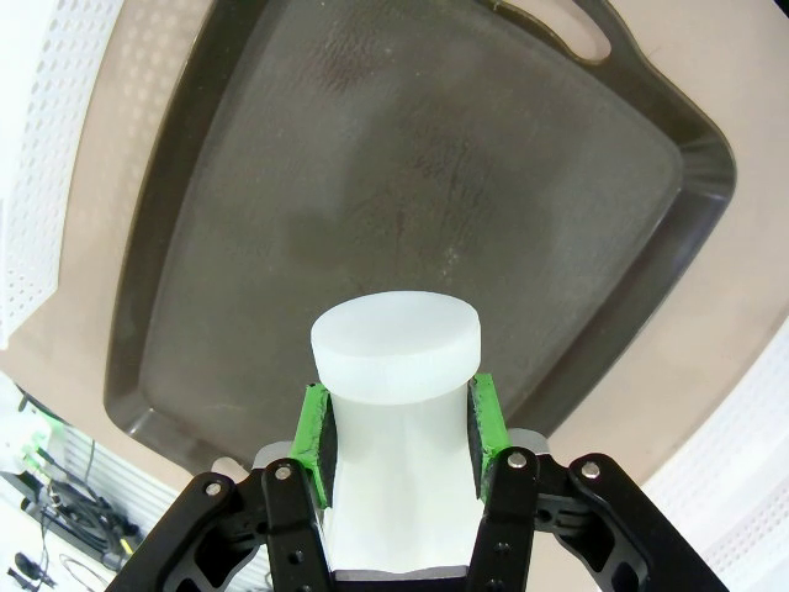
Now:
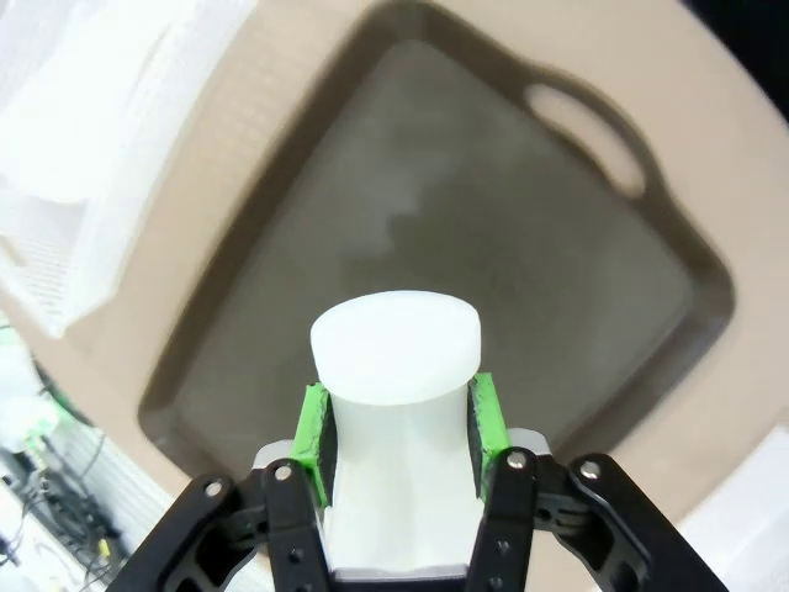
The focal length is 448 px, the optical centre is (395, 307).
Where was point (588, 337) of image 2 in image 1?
[572, 234]
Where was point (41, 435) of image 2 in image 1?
[37, 450]
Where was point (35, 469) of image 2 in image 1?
[42, 485]
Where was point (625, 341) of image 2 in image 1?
[615, 233]
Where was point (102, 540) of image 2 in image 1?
[122, 540]
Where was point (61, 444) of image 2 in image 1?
[59, 452]
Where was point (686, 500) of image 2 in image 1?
[706, 403]
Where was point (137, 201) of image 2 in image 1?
[53, 182]
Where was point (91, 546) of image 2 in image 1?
[113, 549]
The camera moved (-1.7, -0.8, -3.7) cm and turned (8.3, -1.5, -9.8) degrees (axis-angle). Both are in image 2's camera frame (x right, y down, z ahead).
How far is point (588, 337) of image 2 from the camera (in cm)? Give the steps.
Same point in image 1: (572, 234)
Lens distortion: too large to triangulate
Estimated depth ~ 27.1 cm
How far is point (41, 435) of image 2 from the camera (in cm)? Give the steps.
Same point in image 1: (37, 450)
Lens distortion: too large to triangulate
Estimated depth ~ 54.8 cm
